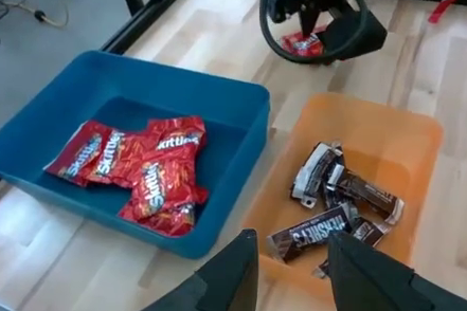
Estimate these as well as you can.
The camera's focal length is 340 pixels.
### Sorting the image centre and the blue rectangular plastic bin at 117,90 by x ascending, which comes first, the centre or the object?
The object.

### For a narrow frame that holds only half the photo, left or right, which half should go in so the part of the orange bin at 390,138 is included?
Right.

